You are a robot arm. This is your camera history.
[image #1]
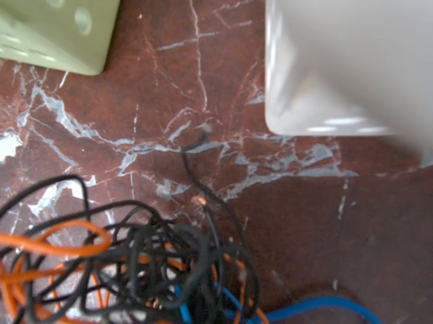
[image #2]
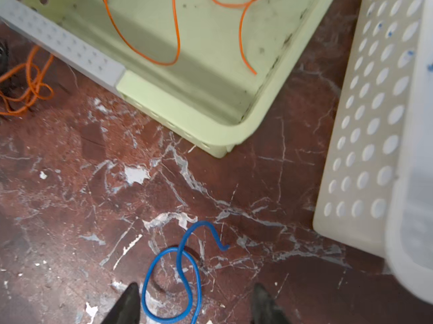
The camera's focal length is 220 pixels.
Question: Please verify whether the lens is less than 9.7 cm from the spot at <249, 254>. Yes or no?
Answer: No

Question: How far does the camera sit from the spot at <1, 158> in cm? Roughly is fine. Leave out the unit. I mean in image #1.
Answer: 11

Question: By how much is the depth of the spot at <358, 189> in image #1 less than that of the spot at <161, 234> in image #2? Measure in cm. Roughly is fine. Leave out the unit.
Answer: 8

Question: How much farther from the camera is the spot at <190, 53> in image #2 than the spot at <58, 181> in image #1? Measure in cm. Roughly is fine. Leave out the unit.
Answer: 9

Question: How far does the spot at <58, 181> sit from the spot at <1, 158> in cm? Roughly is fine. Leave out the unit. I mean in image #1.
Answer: 4

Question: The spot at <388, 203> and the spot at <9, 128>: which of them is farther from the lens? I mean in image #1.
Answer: spot at <9, 128>

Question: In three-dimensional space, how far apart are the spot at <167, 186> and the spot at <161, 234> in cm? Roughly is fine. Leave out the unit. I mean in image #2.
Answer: 4

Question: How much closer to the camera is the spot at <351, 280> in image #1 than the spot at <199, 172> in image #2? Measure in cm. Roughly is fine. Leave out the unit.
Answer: 9

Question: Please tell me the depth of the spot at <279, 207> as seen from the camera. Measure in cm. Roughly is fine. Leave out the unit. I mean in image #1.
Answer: 10

